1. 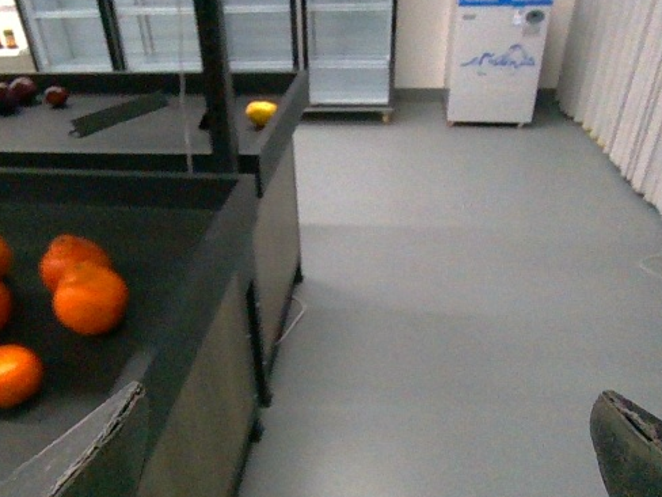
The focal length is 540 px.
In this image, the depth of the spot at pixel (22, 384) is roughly 60 centimetres.
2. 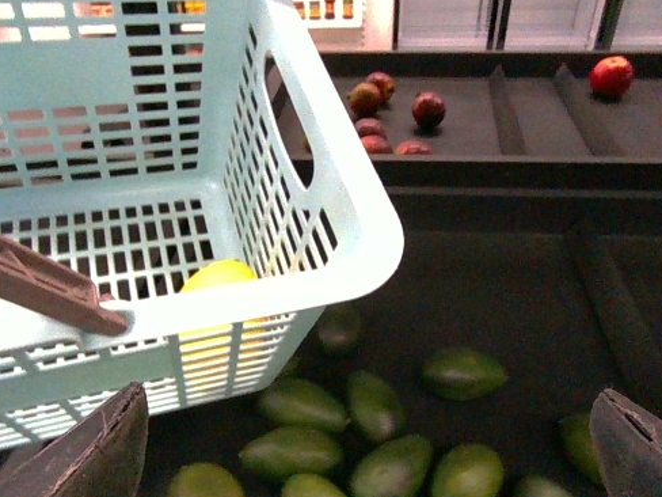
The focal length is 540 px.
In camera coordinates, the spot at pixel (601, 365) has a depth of 61 centimetres.
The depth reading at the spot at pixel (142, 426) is 9 centimetres.
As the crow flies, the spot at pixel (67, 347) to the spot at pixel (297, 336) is 13 centimetres.
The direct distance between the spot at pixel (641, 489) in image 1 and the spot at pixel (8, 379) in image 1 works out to 66 centimetres.
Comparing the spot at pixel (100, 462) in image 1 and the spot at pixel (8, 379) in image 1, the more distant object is the spot at pixel (8, 379) in image 1.
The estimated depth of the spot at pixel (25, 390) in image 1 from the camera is 60 centimetres.
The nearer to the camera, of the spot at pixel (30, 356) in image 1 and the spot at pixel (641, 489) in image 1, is the spot at pixel (641, 489) in image 1.
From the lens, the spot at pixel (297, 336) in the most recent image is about 30 centimetres away.
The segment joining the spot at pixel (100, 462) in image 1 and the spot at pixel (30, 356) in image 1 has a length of 65 centimetres.
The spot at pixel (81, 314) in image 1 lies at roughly 69 centimetres from the camera.
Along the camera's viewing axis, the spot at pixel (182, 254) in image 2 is 43 centimetres out.
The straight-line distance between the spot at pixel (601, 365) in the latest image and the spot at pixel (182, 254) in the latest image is 48 centimetres.
